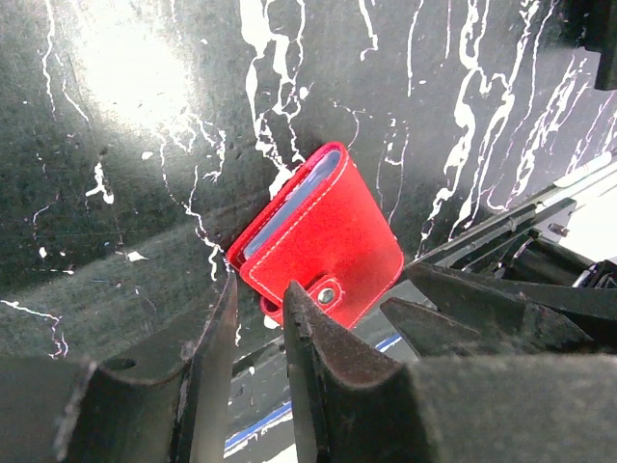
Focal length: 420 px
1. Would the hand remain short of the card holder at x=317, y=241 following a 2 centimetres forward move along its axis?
Yes
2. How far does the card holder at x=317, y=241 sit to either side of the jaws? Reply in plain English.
The lateral shift required before the jaws line up with the card holder at x=317, y=241 is 2.9 centimetres right.
